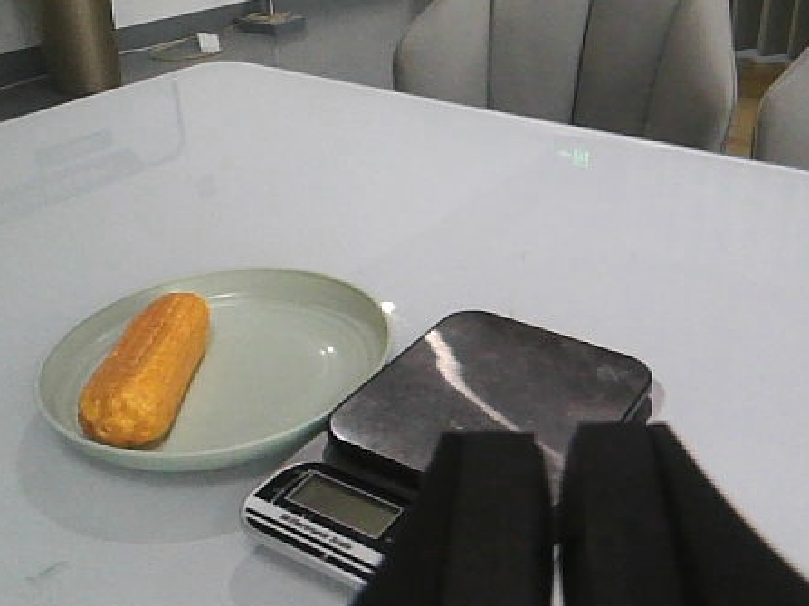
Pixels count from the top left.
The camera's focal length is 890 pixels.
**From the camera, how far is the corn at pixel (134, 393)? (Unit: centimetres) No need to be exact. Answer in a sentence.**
The range from the camera to the corn at pixel (134, 393) is 47 centimetres.

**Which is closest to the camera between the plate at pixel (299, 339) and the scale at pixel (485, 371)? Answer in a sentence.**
Depth-wise, of the plate at pixel (299, 339) and the scale at pixel (485, 371), the nearer is the scale.

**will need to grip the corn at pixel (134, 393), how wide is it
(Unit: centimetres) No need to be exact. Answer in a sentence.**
To fit around the corn at pixel (134, 393), the fingers should spread 4 centimetres.

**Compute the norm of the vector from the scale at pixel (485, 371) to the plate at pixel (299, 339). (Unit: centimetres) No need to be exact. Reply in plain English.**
Straight-line distance, the scale at pixel (485, 371) to the plate at pixel (299, 339): 15 centimetres.

